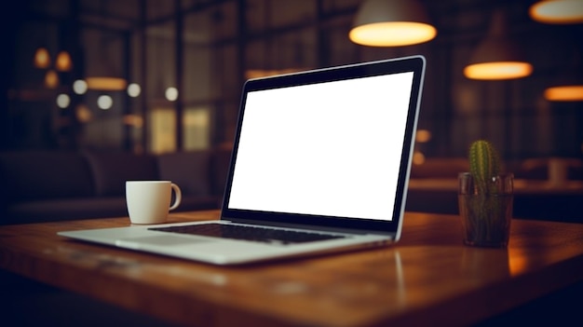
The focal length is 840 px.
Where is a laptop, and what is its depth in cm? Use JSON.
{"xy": [304, 168], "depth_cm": 114.3}
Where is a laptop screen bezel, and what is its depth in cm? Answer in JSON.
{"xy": [336, 76], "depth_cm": 114.4}
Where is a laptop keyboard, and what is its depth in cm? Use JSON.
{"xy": [250, 233], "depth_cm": 106.1}
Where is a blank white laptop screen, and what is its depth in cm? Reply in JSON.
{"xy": [322, 152], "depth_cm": 112.6}
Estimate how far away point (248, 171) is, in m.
1.230
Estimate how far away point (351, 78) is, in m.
1.125
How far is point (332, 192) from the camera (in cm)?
109.4
